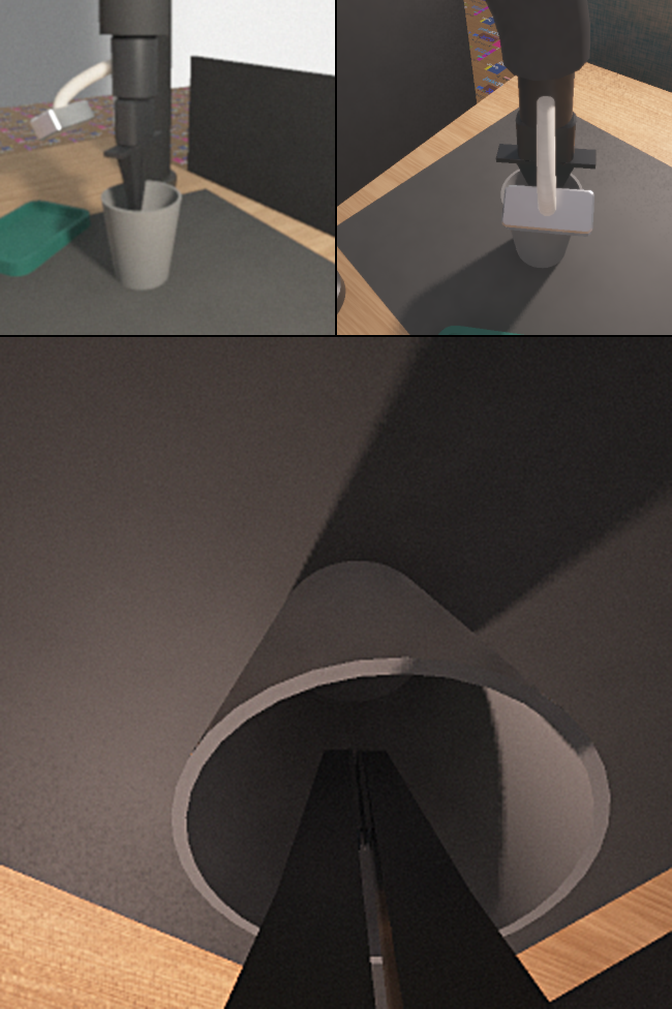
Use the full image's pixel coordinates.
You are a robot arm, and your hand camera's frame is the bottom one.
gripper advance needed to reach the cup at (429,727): 4 cm
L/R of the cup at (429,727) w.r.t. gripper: Right
